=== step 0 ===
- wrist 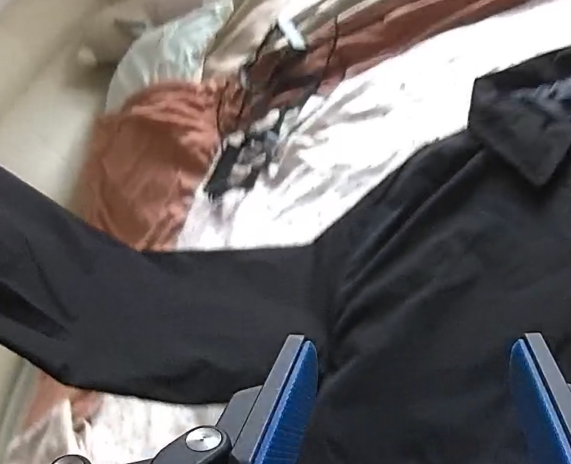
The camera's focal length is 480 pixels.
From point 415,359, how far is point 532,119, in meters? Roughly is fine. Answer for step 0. 0.20 m
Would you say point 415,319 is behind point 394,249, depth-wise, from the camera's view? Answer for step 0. no
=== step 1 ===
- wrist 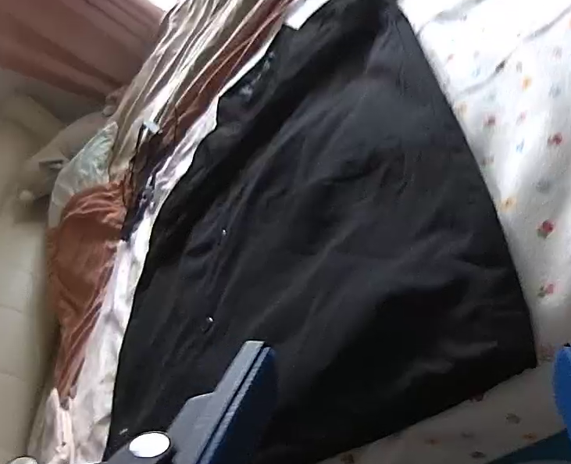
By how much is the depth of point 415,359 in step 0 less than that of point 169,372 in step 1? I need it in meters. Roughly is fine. 0.11 m
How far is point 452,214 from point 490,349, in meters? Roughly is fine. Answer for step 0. 0.11 m
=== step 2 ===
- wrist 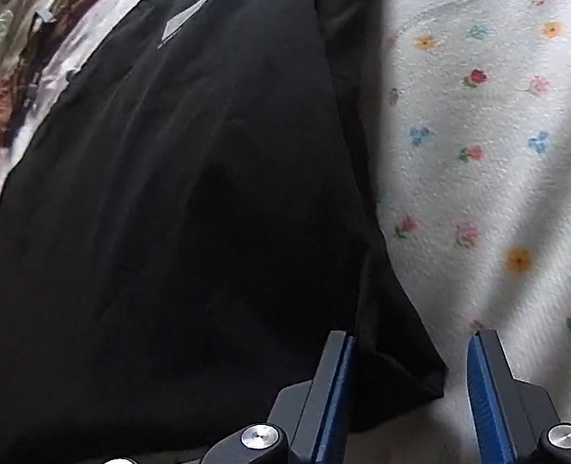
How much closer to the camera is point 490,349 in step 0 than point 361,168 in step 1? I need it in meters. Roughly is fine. 0.04 m
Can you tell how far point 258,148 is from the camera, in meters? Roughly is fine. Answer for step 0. 0.67 m
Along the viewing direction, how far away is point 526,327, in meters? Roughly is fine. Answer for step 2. 0.09 m
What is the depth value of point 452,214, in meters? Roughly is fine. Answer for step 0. 0.33 m
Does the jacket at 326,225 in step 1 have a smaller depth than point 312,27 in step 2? no
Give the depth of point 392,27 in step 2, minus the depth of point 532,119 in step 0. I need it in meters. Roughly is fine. -0.17 m
